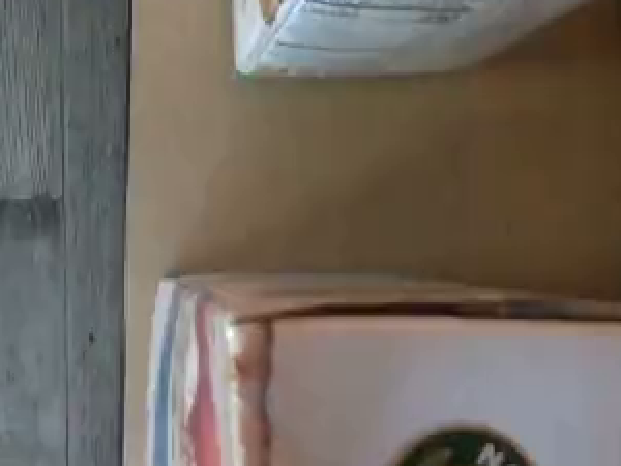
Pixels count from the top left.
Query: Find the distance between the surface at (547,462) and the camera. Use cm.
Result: 14.5
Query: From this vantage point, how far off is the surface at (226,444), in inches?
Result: 6.0
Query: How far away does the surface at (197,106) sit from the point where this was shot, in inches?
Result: 13.4
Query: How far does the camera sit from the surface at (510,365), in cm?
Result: 14.4
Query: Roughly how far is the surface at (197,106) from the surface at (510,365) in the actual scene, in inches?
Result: 8.3
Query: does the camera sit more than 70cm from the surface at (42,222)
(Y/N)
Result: N
